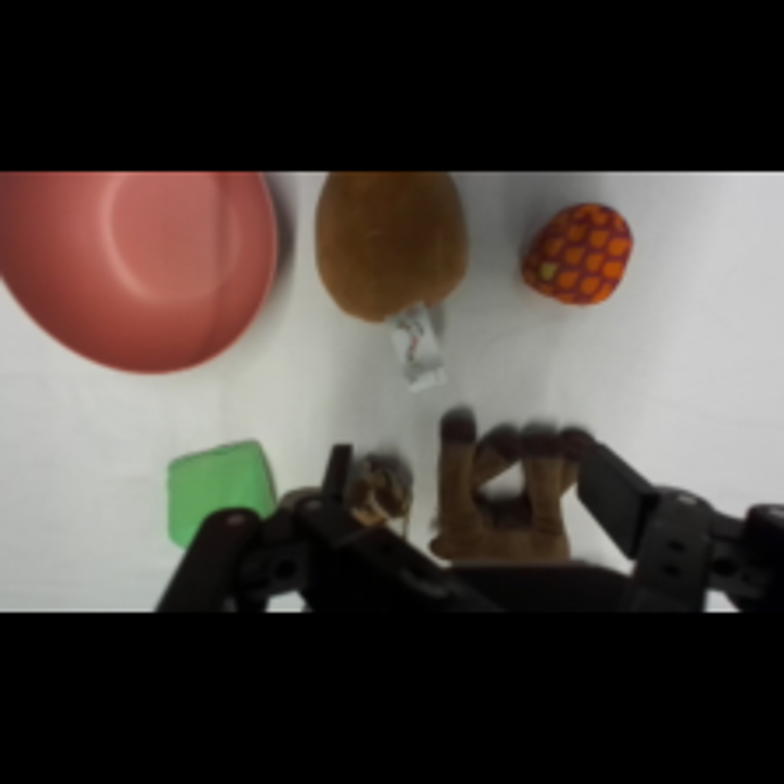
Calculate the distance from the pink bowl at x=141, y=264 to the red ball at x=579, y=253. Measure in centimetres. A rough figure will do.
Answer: 31 centimetres
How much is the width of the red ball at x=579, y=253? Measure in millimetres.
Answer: 57 millimetres
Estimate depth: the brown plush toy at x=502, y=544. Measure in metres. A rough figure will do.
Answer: 0.34 metres
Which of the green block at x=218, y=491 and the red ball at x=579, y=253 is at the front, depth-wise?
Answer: the red ball
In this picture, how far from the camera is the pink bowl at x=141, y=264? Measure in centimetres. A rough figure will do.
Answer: 31 centimetres
